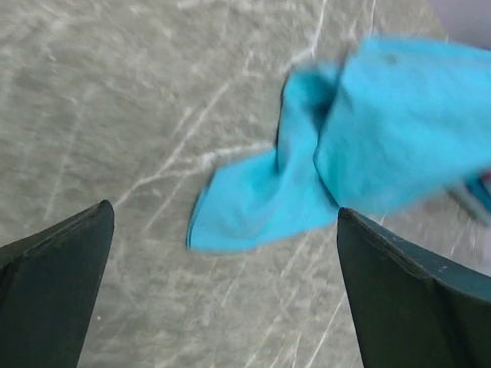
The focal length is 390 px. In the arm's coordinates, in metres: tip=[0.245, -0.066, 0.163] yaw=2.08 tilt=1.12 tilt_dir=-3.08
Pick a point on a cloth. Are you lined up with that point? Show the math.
Cloth: at (420, 115)
Spot straight below the gripper: (76, 202)
Error right in the image ≈ 0.261 m
Error up in the image ≈ 0.081 m
Image right, in the arm's axes = (cos(yaw), sin(yaw)) = (cos(2.08), sin(2.08)) = (-0.487, 0.873)
Image up, in the arm's axes = (-sin(yaw), cos(yaw)) = (-0.873, -0.487)
Move = error right * image right + error up * image up = 0.261 * (-0.487, 0.873) + 0.081 * (-0.873, -0.487) = (-0.198, 0.188) m
Goal = tip + move = (0.245, -0.066) + (-0.198, 0.188) = (0.047, 0.122) m
Distance to move = sqrt((-0.198)^2 + 0.188^2) = 0.273 m
Lined up (within 0.02 m)? 0.273 >= 0.02, so no
